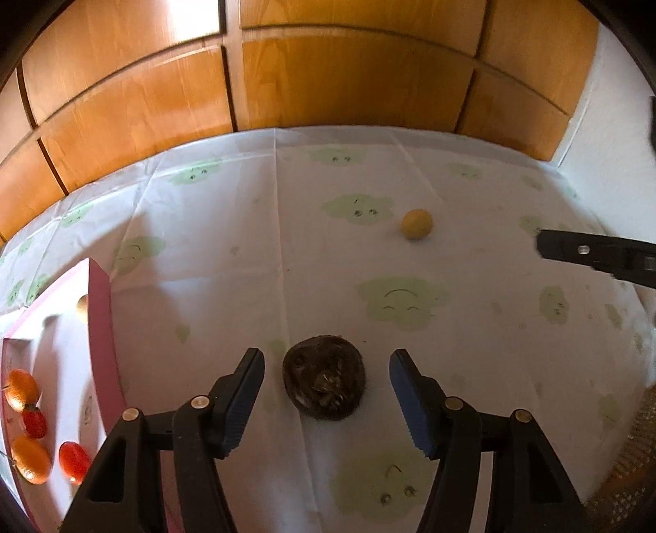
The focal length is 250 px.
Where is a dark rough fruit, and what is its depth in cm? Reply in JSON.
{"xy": [324, 378], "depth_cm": 11.5}
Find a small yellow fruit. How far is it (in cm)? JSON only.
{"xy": [417, 221], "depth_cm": 19.0}
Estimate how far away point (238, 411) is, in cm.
7.7
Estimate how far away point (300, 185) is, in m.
0.229
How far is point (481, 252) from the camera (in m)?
0.201
